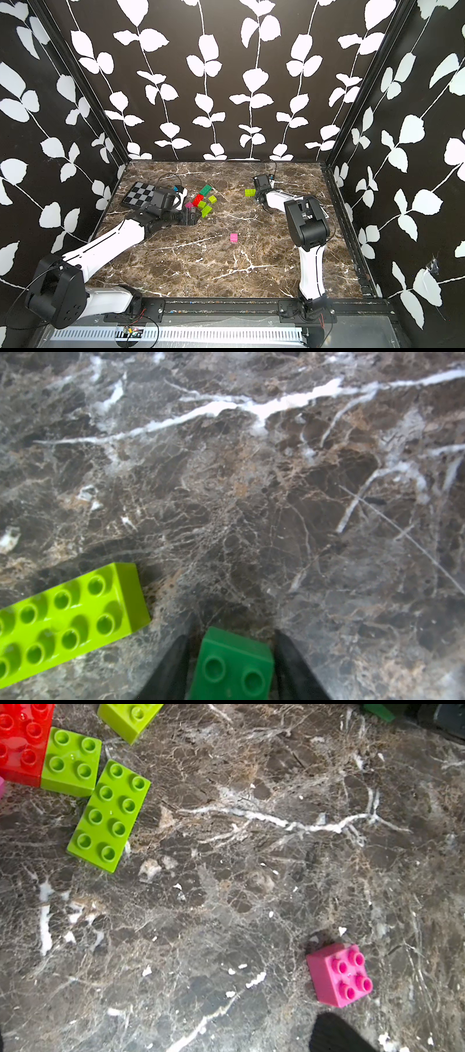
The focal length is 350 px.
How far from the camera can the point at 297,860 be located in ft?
0.957

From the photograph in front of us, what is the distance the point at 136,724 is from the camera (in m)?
0.209

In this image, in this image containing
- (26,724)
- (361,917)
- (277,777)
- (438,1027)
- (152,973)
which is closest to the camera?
(26,724)

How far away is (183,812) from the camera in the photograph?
243 mm

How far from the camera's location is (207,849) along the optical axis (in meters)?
0.250

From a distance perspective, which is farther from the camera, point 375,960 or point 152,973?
point 375,960

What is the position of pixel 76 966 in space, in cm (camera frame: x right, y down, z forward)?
(-9.1, 4.8, 19.5)

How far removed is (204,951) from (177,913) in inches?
1.17

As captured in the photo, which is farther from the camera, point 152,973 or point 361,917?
point 361,917

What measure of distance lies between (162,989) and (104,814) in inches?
4.24

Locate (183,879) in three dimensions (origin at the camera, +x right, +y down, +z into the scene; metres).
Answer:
(-0.035, 0.001, 0.238)

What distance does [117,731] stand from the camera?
219 mm

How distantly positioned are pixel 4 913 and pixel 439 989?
1.141 feet

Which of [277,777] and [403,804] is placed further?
[403,804]

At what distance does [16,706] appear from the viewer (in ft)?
0.558

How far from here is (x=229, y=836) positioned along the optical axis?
0.261 metres

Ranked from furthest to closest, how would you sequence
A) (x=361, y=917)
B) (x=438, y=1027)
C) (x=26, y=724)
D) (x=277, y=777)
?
(x=438, y=1027) > (x=361, y=917) > (x=277, y=777) > (x=26, y=724)

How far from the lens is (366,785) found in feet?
1.131

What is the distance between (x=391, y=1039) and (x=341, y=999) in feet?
0.247

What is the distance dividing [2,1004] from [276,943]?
0.181 metres

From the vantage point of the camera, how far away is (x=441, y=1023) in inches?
13.75

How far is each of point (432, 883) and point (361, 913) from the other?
0.308ft

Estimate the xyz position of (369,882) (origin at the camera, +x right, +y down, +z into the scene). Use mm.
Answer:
(109, 1, 329)
